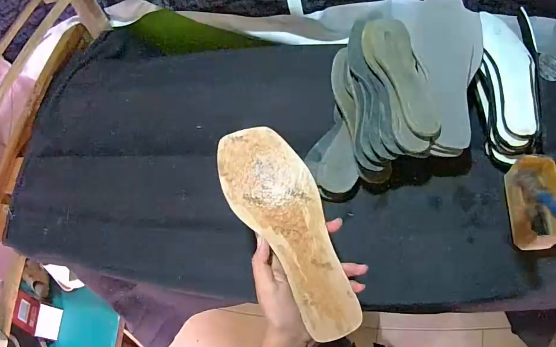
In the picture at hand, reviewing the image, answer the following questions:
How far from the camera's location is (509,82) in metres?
0.464

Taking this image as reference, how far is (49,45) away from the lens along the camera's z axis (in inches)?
33.88

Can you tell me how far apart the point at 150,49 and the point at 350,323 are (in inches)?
29.94

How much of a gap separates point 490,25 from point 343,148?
364 mm

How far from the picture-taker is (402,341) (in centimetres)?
116.3

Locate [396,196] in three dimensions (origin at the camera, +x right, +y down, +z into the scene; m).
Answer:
(0.167, 0.033, 0.498)

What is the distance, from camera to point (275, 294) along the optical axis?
1.091 feet

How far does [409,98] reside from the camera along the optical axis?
0.455 metres

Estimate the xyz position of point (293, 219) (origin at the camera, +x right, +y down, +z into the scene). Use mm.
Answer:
(15, 45, 358)

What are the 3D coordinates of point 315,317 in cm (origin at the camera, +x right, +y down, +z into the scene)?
(3.3, 14.4, 34.2)

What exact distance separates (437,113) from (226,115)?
1.223ft

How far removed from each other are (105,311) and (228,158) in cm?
67.3

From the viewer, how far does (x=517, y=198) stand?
0.403 m

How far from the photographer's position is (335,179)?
49.7cm

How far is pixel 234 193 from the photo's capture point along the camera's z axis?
374 mm

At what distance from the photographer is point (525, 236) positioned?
389 mm
